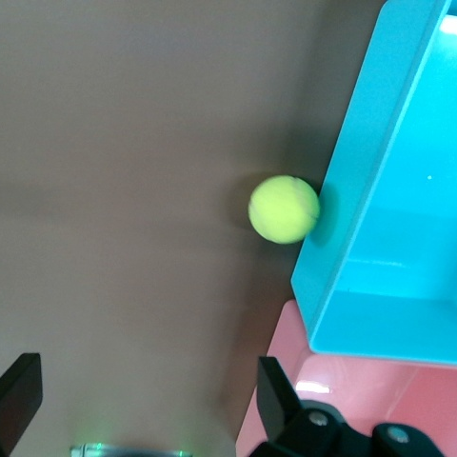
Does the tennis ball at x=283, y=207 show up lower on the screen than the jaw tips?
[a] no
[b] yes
a
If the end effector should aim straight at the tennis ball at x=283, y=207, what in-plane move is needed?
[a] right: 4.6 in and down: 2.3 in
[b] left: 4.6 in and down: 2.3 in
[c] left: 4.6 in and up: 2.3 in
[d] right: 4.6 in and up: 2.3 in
d
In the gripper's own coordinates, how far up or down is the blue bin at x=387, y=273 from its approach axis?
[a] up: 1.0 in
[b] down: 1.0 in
b
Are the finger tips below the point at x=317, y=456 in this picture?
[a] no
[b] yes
a
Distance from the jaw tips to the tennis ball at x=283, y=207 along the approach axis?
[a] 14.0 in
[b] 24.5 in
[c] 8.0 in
c
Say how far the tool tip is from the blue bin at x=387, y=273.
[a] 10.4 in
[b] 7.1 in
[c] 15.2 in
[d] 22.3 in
c
